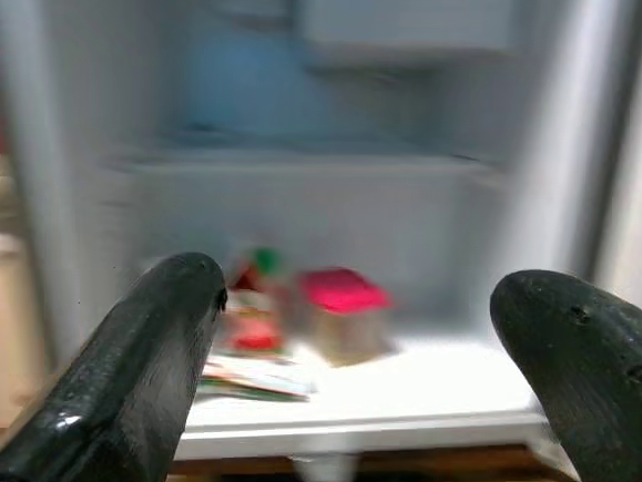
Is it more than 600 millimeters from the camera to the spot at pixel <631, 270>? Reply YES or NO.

NO

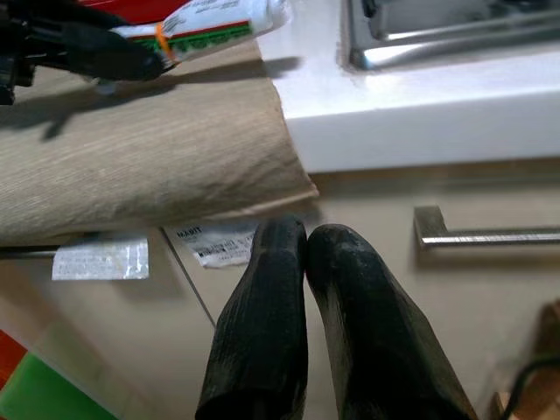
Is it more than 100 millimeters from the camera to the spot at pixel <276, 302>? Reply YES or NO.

NO

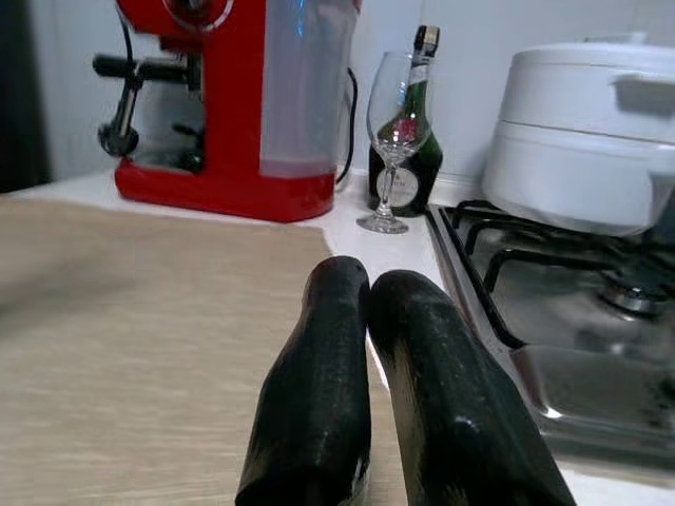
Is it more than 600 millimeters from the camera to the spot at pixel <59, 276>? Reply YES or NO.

NO

